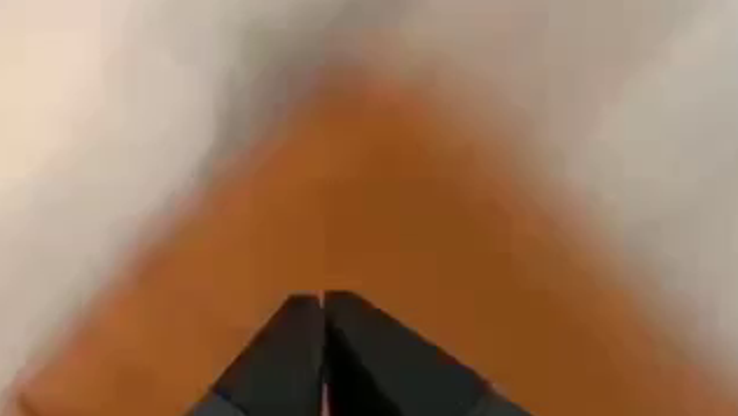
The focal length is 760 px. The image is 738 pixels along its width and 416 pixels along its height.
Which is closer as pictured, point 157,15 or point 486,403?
point 486,403

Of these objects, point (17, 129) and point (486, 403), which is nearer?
point (486, 403)

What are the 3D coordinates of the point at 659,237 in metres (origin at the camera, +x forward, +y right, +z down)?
(0.146, 0.052, 0.005)

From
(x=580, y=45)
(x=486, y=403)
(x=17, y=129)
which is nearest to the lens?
(x=486, y=403)

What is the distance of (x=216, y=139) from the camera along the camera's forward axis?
0.15m

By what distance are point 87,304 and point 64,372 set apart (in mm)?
20

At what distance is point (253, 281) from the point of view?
16.0cm

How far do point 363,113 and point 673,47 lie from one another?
0.06 meters

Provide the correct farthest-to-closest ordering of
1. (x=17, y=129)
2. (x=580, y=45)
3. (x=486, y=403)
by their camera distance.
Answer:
(x=17, y=129), (x=580, y=45), (x=486, y=403)

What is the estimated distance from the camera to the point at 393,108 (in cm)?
14.7

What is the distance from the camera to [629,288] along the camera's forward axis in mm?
149

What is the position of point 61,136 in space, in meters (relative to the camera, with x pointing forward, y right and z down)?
(0.159, -0.068, -0.016)

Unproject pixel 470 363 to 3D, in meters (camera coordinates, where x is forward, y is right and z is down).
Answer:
(0.157, 0.019, 0.031)

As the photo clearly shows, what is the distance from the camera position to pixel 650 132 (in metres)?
0.14

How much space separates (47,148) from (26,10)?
3.0 centimetres

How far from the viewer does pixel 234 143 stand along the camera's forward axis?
15.4 centimetres

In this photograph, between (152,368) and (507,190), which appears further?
(152,368)

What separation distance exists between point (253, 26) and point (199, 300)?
6.0 centimetres

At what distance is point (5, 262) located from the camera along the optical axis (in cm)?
16.9

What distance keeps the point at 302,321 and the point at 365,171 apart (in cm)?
6.2

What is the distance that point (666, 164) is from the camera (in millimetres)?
143

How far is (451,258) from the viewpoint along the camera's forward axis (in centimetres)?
15.2
